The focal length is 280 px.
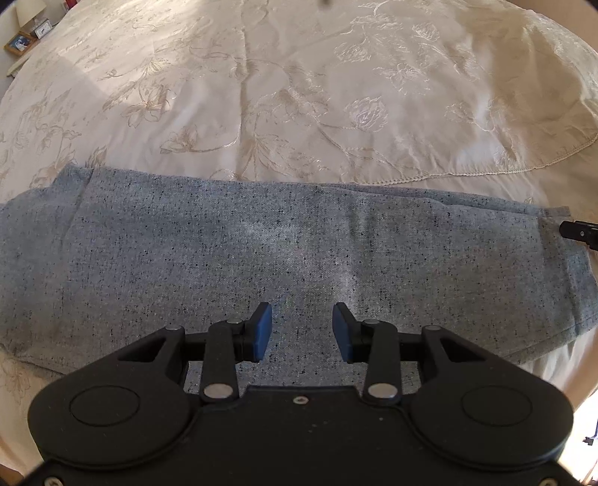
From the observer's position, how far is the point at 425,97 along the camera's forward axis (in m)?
0.30

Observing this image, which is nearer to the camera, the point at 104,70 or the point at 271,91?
the point at 271,91

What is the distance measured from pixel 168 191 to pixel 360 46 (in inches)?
13.59

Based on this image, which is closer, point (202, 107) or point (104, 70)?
point (202, 107)

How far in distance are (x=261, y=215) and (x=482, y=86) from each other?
395 millimetres

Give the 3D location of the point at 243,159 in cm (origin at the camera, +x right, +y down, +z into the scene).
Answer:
(-5.9, -8.5, 26.2)

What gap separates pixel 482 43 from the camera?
33.8 cm

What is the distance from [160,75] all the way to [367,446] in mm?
450

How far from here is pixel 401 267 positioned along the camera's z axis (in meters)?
0.23

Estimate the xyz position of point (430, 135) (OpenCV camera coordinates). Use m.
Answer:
(0.150, -0.127, 0.281)

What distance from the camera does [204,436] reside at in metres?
0.04

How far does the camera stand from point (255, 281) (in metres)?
0.22

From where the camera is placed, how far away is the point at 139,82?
0.31 meters

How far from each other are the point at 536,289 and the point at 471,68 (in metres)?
0.36

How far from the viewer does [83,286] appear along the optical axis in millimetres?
215

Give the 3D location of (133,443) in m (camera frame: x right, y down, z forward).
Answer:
(-0.034, 0.040, 0.037)

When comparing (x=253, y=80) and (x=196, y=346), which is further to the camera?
(x=253, y=80)

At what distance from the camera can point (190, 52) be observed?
0.33 meters

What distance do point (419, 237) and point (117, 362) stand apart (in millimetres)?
240

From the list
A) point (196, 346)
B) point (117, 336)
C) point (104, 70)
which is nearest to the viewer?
point (196, 346)

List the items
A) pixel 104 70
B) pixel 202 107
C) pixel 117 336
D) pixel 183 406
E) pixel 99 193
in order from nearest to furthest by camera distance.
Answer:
1. pixel 183 406
2. pixel 117 336
3. pixel 99 193
4. pixel 202 107
5. pixel 104 70

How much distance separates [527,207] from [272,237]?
29.3 cm

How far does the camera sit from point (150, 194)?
233mm
